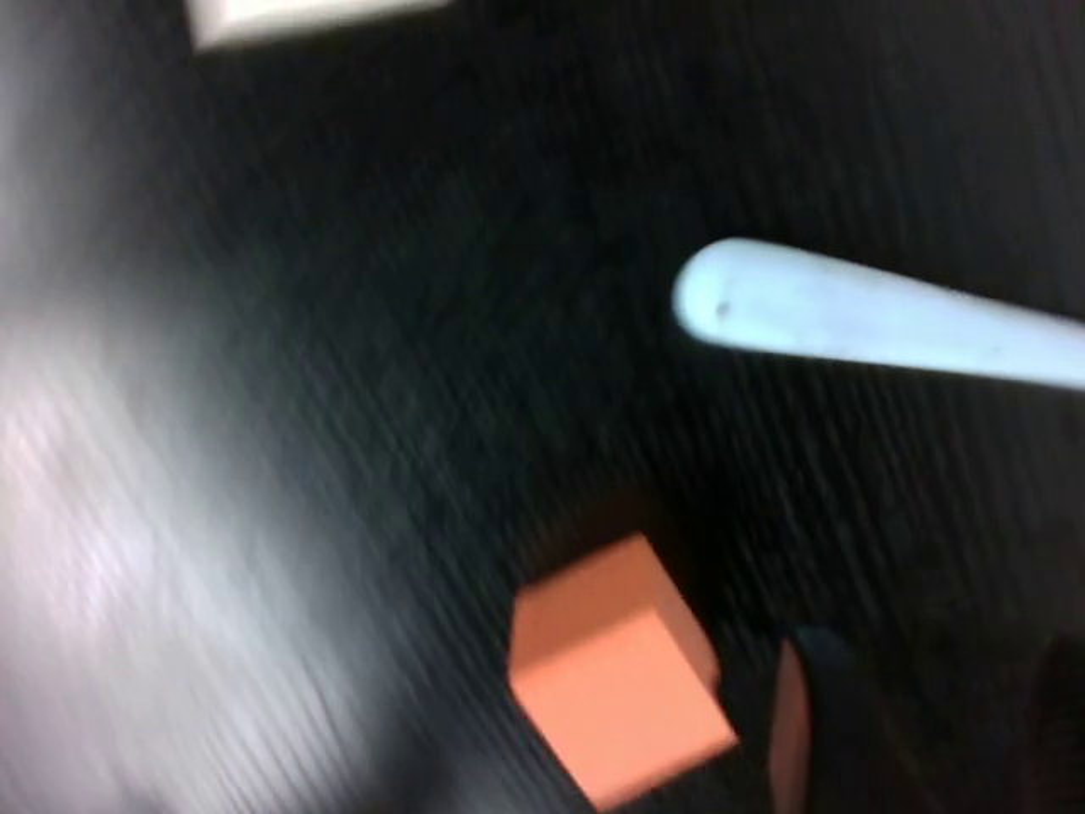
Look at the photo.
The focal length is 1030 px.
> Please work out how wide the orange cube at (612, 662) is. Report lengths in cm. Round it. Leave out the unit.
5
